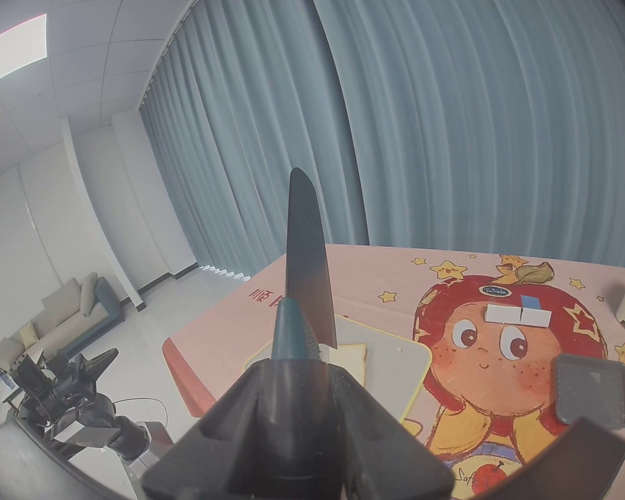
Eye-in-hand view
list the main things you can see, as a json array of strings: ["robot gripper", "table", "cartoon tablecloth", "pale board with a yellow edge", "dark grey tray", "small white blocks", "blue curtains", "sofa", "black robot arm", "ceiling light"]
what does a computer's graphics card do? it does the calculations needed to draw images and video on the screen.
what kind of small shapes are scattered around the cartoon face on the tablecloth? yellow stars
The surface at 239,149 and the surface at 140,154: distance (m)? About 2.39 metres apart.
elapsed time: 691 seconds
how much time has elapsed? 691 seconds have elapsed.
Distance, the surface at 378,396 to the surface at 281,118 (m)? Just about 1.38 metres.
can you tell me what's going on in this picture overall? it's a view from a robot's gripper over a table with a colourful printed cloth on it, in a bright indoor room. there are a few items on the table and long curtains hang behind it. off to the left there's a sofa and what looks like another robot arm.
Q: distance between the surface at 232,262 and the point at 309,265 (m)? About 2.46 metres apart.
